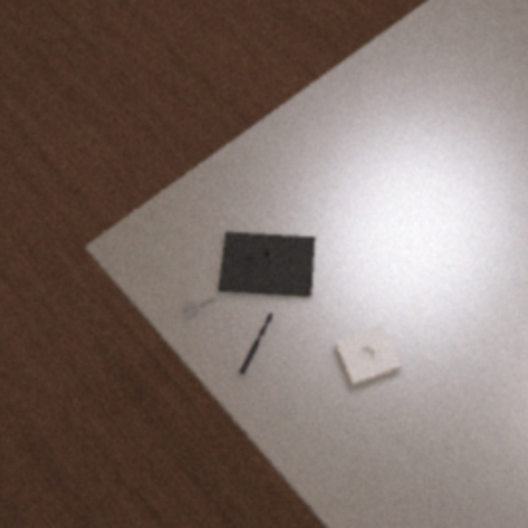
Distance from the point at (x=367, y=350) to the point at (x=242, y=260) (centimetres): 22.2
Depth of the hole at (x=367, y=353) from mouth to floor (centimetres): 0.6
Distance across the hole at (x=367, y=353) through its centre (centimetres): 2.0
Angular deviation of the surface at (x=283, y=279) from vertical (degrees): 90
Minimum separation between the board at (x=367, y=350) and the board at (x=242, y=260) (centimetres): 7.8
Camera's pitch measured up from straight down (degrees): 26
